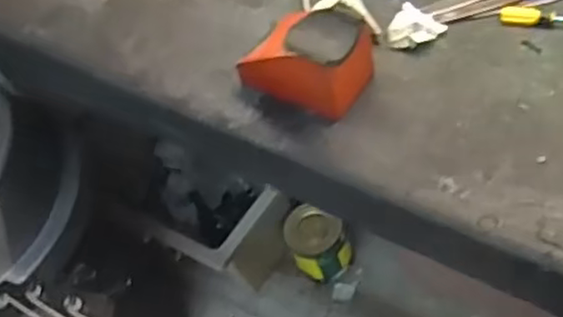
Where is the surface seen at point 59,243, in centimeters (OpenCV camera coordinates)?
(-25.3, 10.3, 85.3)

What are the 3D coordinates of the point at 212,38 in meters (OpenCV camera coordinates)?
(-0.056, -0.105, 0.609)

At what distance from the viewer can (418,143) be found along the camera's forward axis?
1.623 ft

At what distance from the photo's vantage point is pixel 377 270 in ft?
3.936

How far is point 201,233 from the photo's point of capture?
1.301 metres

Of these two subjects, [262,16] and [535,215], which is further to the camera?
[262,16]

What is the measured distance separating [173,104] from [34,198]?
0.330 metres

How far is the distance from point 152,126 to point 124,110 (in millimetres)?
27

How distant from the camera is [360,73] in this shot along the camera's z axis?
1.692ft

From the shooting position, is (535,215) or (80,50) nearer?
(535,215)

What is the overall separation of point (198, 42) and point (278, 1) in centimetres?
8.2

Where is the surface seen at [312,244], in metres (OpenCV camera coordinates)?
(0.058, 0.154, 1.172)

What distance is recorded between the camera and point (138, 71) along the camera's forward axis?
606mm

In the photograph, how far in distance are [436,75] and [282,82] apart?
126 millimetres

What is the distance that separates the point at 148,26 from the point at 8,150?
27.3 centimetres

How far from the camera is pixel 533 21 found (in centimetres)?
53.5

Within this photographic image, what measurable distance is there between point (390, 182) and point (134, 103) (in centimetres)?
23.9

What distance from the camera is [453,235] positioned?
0.451 meters

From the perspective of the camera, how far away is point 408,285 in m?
1.168

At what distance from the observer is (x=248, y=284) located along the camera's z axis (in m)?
1.267
